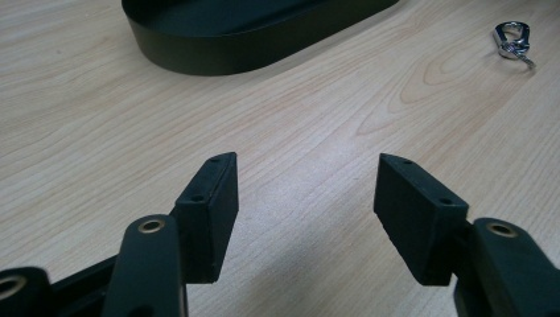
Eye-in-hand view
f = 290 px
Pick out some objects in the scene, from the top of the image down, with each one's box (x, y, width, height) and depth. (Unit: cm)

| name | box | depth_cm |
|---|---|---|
| black tray | [122, 0, 276, 75] | 19.1 |
| silver metal carabiner clip | [493, 21, 43, 48] | 22.0 |

